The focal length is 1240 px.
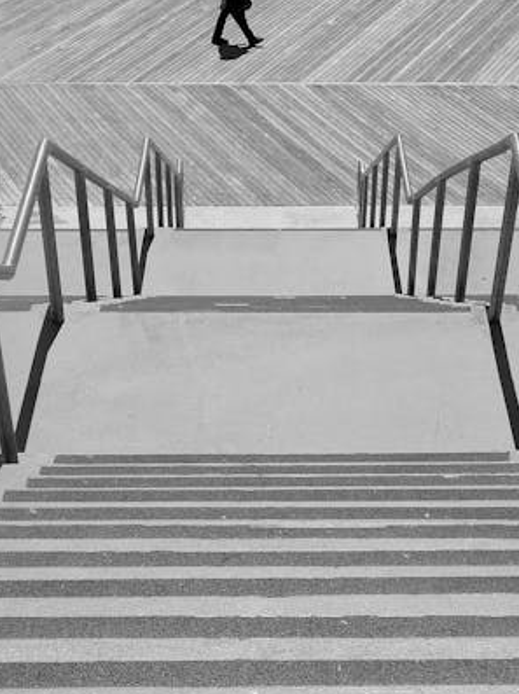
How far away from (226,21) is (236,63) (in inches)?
34.5

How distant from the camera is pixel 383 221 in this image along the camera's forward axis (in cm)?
967

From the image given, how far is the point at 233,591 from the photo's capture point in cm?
278

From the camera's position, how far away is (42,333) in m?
5.35

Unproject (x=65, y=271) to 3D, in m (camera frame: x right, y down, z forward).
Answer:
(-1.23, -0.48, 7.88)

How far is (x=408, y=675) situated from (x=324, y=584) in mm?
407

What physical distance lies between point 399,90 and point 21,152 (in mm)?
4009

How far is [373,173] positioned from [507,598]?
827 centimetres

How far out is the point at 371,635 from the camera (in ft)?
8.48

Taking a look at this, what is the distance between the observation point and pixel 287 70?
13.5 m

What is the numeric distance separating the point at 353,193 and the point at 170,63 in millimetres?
3140

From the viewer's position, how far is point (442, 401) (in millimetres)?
4741

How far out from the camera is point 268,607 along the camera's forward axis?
8.86 ft

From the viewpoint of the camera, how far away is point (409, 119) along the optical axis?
12504mm

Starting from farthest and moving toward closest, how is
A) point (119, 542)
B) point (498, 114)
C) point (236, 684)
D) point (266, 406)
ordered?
point (498, 114)
point (266, 406)
point (119, 542)
point (236, 684)

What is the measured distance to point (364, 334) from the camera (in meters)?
5.45

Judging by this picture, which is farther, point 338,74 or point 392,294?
point 338,74

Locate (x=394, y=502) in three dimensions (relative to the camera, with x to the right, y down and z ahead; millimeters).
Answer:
(380, 439, 3485)

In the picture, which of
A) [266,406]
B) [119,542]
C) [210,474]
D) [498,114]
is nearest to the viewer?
[119,542]

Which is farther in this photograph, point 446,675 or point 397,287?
point 397,287

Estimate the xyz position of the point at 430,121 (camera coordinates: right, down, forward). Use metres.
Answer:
(1.73, -2.28, 12.46)

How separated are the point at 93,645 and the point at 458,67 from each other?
11.8 metres

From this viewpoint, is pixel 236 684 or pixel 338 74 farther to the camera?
pixel 338 74
